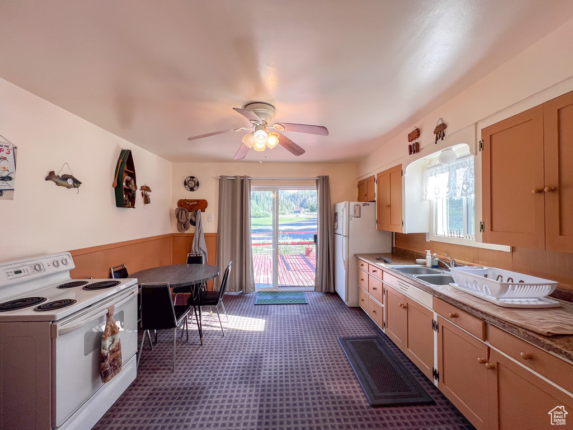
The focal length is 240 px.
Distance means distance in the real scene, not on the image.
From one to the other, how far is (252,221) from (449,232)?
10.6ft

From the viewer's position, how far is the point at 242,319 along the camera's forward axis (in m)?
3.47

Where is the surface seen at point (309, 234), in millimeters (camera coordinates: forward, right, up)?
(4816, 452, -385)

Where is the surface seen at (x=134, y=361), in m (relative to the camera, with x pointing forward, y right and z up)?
(2.19, -1.38, -1.32)

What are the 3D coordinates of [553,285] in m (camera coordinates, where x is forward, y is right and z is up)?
(1.44, 1.59, -0.42)

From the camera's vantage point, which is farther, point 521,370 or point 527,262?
point 527,262

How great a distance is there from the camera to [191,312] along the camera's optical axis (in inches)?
145

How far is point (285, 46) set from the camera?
1.45 metres

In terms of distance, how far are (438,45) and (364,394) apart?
2.59 meters

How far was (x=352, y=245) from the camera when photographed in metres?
3.86

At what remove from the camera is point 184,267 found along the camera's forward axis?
10.8 feet

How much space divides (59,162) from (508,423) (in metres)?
3.77

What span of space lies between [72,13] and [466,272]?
286 centimetres

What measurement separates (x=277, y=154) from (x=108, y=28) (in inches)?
111

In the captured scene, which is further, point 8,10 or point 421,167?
point 421,167

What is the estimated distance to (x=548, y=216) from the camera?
138 cm

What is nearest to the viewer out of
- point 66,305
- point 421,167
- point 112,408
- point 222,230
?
point 66,305

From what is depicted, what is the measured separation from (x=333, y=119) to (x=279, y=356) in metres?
2.58

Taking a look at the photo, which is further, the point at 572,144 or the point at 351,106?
the point at 351,106

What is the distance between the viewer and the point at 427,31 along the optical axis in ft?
4.42

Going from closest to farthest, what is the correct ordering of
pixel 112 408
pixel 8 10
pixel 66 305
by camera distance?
pixel 8 10, pixel 66 305, pixel 112 408

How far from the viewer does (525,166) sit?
151 centimetres

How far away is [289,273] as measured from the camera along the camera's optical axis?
4965mm
